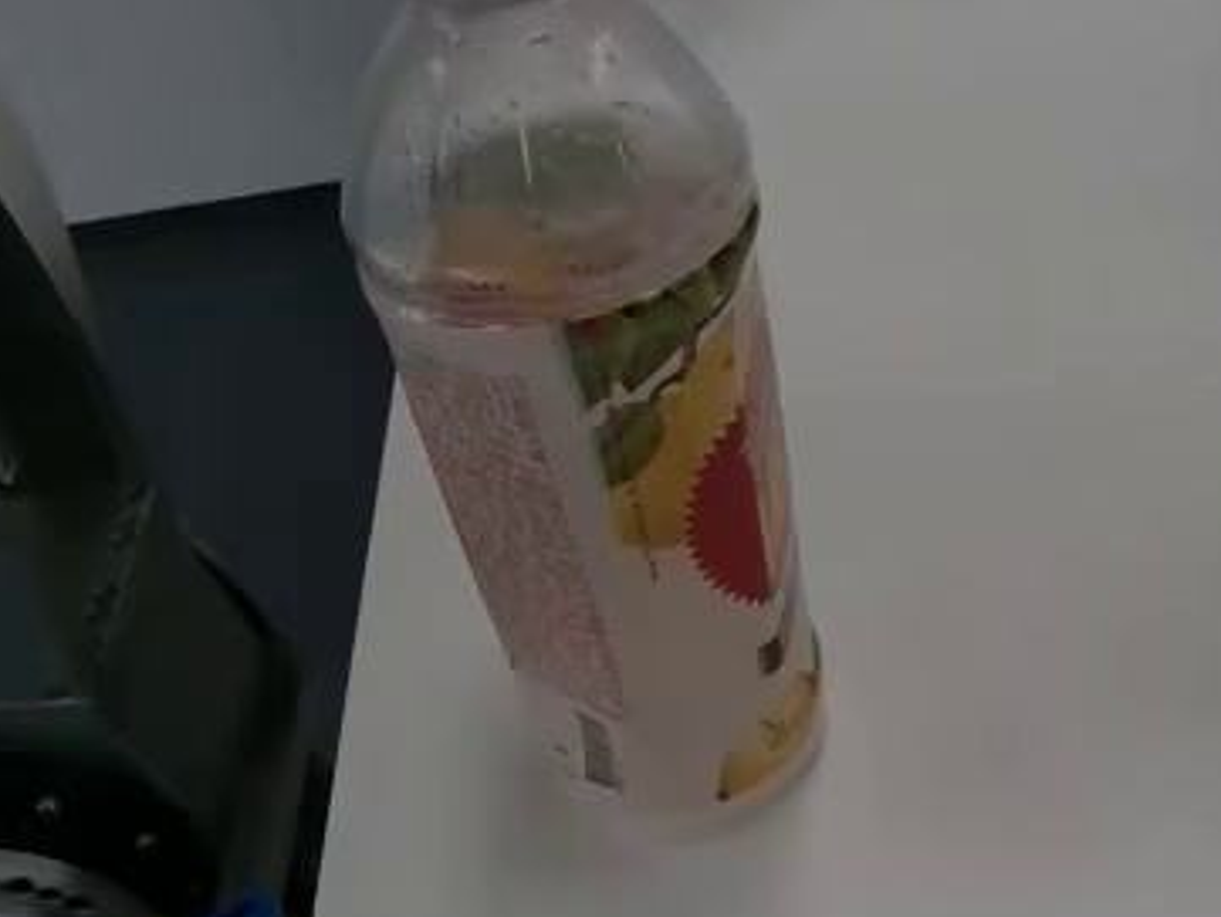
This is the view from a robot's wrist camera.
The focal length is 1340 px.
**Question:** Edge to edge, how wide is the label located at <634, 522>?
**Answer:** My estimate is 6.2 cm.

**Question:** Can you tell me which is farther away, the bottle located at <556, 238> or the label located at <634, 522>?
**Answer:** The more distant is the label.

